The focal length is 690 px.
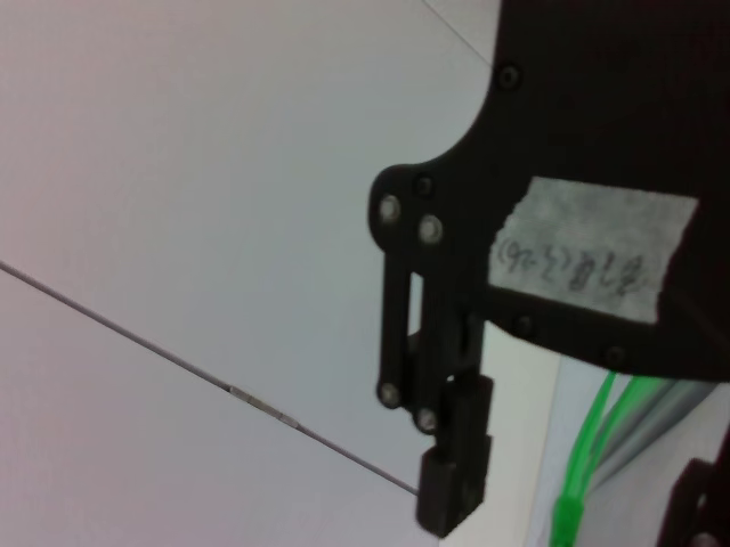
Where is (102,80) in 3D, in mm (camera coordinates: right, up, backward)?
(-133, 102, -365)

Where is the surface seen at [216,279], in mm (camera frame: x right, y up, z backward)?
(-77, -2, -378)

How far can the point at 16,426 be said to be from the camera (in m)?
0.31

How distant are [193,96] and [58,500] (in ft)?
0.73

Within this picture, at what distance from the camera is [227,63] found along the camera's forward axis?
417 mm

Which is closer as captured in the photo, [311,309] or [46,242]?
[46,242]

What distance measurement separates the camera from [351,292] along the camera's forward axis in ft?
1.42

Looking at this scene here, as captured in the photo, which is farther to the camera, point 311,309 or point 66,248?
point 311,309

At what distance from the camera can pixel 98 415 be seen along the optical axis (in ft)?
1.07

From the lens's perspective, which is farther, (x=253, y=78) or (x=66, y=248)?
(x=253, y=78)

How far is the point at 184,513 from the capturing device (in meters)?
0.34

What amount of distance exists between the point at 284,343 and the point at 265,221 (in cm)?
7.3

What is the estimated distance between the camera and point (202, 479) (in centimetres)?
34.8

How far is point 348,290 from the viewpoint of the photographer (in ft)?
1.42

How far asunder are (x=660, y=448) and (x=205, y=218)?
0.26 metres

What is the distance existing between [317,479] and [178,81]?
236 millimetres

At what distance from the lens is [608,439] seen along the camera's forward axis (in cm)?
36.9

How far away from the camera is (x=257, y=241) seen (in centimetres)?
40.0

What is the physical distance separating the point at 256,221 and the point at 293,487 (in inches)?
5.92

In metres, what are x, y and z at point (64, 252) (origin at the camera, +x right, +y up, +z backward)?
(-0.140, 0.012, -0.334)

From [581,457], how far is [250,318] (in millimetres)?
193
